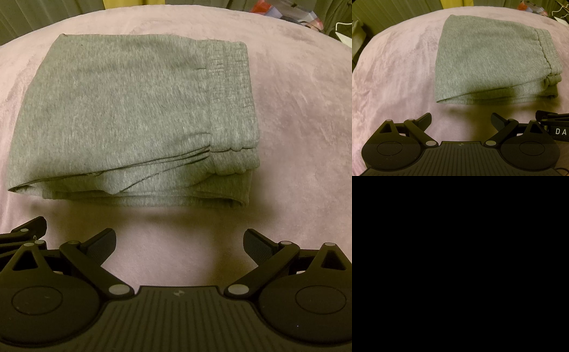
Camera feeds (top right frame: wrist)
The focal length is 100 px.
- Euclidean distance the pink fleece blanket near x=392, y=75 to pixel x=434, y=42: 180 mm
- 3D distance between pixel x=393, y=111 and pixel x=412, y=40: 251 mm
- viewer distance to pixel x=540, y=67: 162 mm
